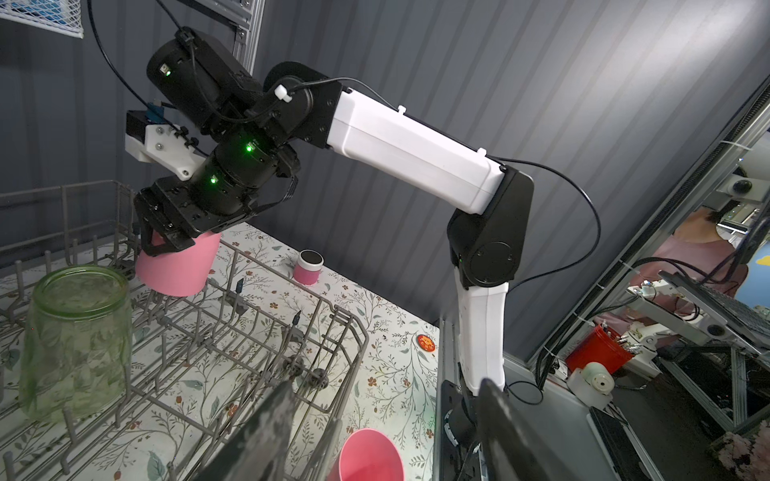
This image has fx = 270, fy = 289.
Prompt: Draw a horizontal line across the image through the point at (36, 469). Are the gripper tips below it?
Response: no

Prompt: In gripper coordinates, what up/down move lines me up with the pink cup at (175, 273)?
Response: 0.098 metres down

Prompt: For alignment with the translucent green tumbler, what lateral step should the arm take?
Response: 0.283 metres to the left

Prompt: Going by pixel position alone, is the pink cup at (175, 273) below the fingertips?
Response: no

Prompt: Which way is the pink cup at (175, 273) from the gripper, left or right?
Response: left

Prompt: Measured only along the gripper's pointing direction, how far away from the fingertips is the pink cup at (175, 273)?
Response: 0.227 metres

